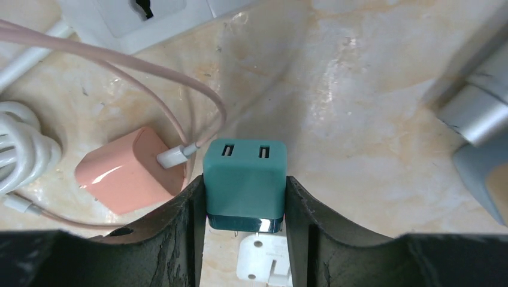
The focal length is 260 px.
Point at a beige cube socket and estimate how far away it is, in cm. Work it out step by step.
Pixel: (120, 173)
Edges: (115, 141), (146, 206)
Size in pixels = sqrt((146 - 115)^2 + (206 - 141)^2) = 72 px
Real size: about 4.1 cm
Depth = focal length * real size / size in pixels = 260 * 4.1 / 72 = 14.8 cm
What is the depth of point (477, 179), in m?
0.13
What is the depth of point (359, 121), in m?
0.15
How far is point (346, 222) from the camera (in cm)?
8.4
